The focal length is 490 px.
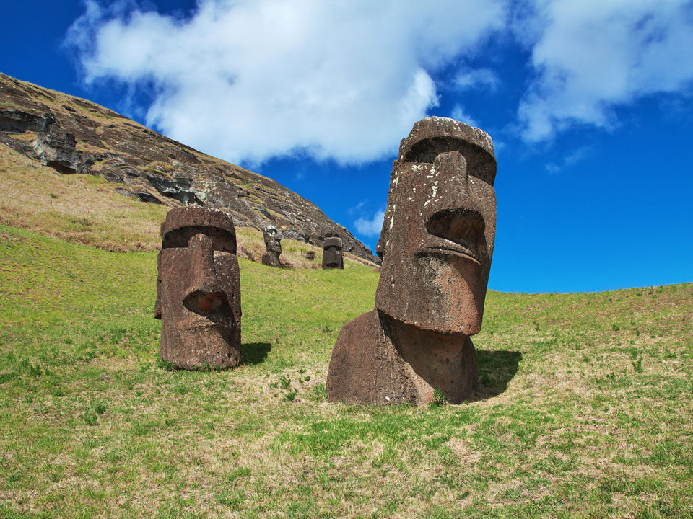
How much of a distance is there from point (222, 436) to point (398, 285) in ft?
10.4

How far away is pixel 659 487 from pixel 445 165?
15.7 feet

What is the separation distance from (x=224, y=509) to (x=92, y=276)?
62.5 ft

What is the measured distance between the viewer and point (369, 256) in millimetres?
79511

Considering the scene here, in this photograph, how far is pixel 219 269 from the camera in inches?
438

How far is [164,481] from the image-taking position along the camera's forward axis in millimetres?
4920

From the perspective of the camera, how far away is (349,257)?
55189mm

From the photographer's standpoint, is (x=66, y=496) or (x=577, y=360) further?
(x=577, y=360)

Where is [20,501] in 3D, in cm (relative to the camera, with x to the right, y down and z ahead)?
(-295, 219, 445)

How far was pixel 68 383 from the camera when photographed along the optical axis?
366 inches

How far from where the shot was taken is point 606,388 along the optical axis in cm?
701

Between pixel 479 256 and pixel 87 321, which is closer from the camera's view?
pixel 479 256

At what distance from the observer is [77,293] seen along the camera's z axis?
18066 millimetres

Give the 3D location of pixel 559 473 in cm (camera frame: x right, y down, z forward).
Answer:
(194, 194, 447)

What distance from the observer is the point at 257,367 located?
11.3m

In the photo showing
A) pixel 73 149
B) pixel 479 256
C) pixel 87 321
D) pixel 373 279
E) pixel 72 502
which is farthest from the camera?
pixel 73 149

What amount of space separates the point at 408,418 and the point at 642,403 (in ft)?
9.50

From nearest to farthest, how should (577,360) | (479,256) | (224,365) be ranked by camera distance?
(479,256), (577,360), (224,365)

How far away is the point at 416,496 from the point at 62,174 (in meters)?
52.8

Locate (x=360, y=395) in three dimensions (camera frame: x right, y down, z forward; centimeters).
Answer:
(22, 210, 759)

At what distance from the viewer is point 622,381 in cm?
725

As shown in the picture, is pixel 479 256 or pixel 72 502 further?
pixel 479 256

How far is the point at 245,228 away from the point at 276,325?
110ft
